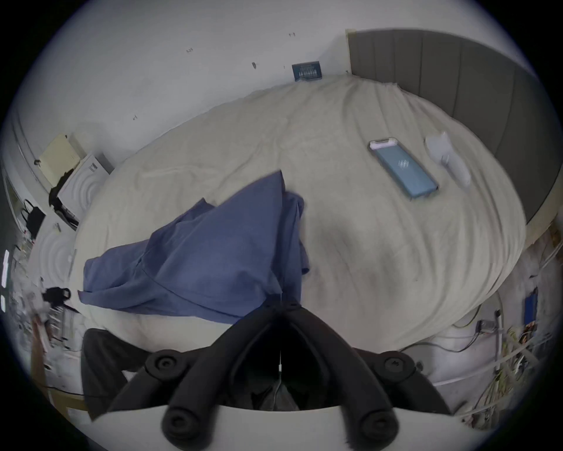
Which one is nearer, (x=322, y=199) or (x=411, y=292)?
(x=411, y=292)

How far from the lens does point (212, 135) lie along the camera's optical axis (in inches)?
18.08

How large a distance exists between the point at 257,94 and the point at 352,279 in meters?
0.91

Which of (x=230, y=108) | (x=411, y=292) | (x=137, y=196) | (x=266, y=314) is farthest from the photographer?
(x=230, y=108)

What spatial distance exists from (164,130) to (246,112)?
908 millimetres

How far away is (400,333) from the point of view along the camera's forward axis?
120mm

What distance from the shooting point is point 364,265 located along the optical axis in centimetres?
17.0

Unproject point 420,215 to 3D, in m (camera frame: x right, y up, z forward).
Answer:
(0.195, 0.014, 0.180)

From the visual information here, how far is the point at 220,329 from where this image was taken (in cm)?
17.1

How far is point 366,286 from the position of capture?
158mm

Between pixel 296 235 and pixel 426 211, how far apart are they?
0.20 metres

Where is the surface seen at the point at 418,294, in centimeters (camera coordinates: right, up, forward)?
(15.3, -7.6, 13.4)

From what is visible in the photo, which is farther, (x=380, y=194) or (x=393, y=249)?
(x=380, y=194)

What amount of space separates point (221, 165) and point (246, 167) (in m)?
0.07

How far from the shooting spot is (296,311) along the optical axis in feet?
0.27

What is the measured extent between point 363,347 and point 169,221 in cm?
36.8

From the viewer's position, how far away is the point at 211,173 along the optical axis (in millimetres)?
330

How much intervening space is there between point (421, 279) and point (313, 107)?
0.48 meters

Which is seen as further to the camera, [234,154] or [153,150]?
[153,150]

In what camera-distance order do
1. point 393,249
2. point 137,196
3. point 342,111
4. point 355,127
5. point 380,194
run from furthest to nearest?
point 137,196 → point 342,111 → point 355,127 → point 380,194 → point 393,249

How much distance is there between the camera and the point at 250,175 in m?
0.29

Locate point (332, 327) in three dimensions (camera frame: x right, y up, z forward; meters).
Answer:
(0.052, -0.104, 0.146)

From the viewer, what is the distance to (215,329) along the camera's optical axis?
6.80 inches
